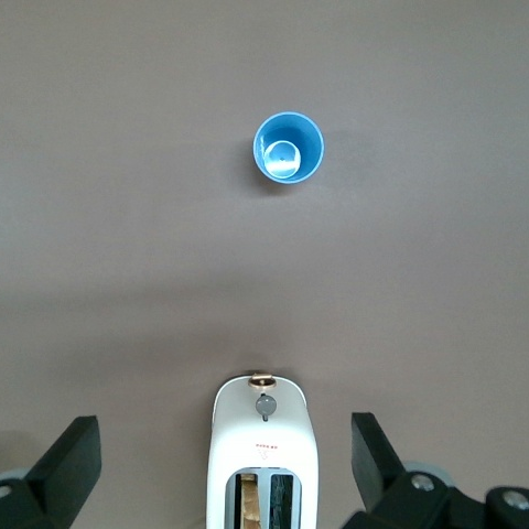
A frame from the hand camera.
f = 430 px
- fingertip move to the toaster at pixel [262, 464]: Right 2.4 centimeters, down 20.6 centimeters and forward 30.4 centimeters.
